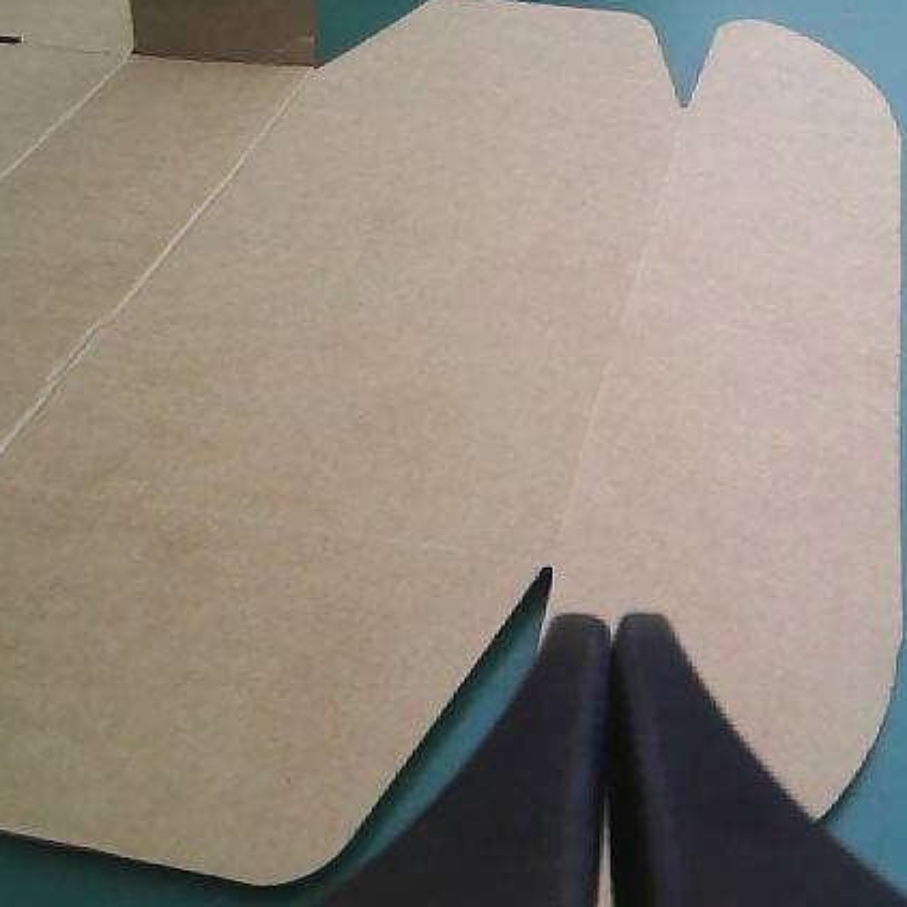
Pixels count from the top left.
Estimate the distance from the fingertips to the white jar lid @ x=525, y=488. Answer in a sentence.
No white jar lid in view, so I can't say.

